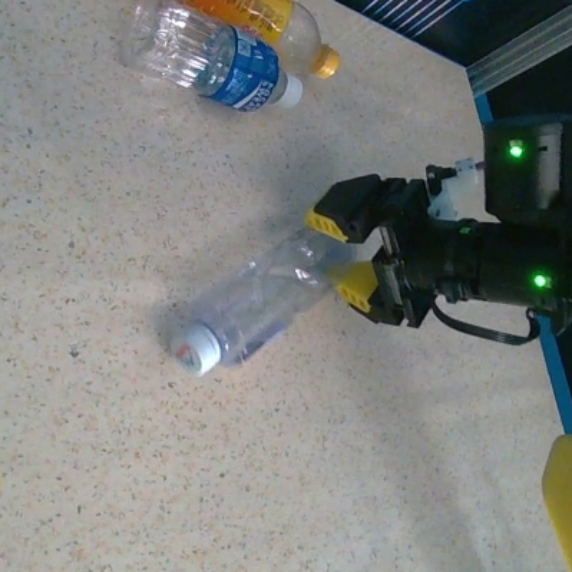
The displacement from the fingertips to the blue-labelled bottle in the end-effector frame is 47mm left, 15mm up and 394mm forward.
